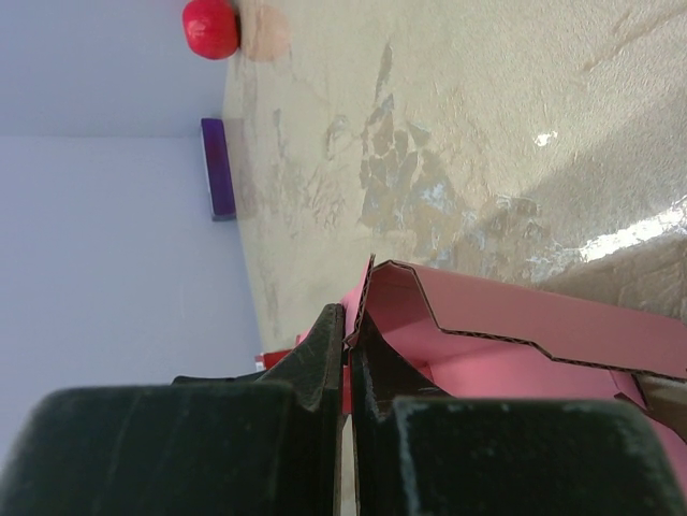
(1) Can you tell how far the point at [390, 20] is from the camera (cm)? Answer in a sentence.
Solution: The point at [390, 20] has a depth from the camera of 23.8 cm.
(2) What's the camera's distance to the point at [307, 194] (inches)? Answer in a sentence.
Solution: From the lens, the point at [307, 194] is about 16.0 in away.
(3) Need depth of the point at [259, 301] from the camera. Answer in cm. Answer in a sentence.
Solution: In camera coordinates, the point at [259, 301] has a depth of 69.6 cm.
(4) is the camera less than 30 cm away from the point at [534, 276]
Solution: yes
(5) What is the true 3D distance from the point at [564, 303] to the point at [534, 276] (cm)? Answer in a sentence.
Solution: The segment joining the point at [564, 303] and the point at [534, 276] has a length of 5.8 cm.
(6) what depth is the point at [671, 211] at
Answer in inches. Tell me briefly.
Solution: The point at [671, 211] is at a depth of 4.7 in.
